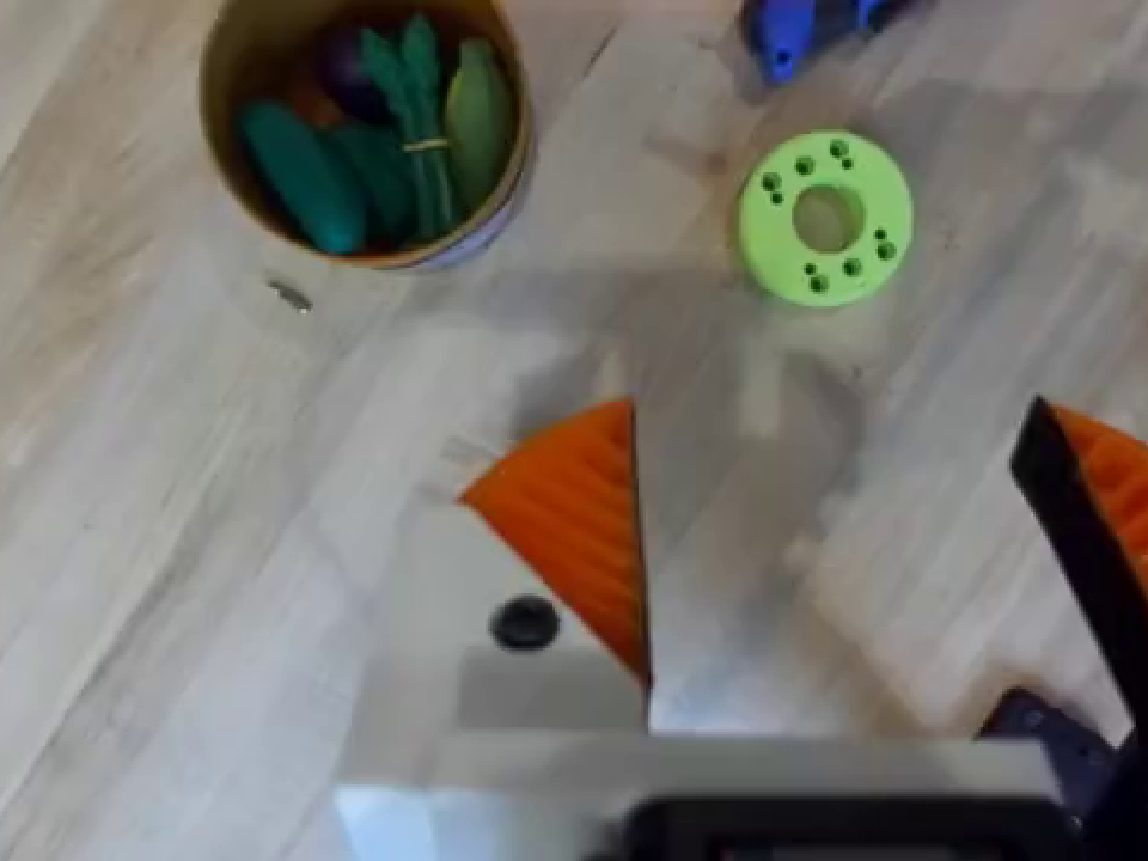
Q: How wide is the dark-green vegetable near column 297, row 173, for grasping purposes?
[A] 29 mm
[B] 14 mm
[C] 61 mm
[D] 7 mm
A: A
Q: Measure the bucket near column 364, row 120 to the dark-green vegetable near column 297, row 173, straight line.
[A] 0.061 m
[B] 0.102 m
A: A
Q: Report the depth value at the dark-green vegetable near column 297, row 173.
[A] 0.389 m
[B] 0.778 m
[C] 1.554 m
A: A
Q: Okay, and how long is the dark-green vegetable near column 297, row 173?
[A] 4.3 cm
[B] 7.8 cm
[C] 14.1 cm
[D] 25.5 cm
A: B
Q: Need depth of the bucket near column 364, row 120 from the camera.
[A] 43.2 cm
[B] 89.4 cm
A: A
